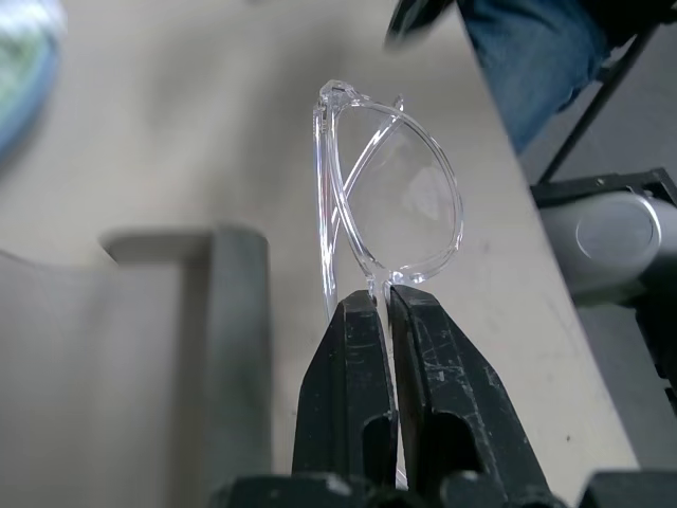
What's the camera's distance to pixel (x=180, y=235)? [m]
I'd say 0.164m.

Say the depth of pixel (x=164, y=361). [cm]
About 14.5cm from the camera.

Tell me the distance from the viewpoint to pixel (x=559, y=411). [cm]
I'd estimate 15.5cm.

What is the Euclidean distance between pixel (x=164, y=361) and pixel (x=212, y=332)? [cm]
Around 2.8cm, point to point.

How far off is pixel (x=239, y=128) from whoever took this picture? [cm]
That's 19.0cm.

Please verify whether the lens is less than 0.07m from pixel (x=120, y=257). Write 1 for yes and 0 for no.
0

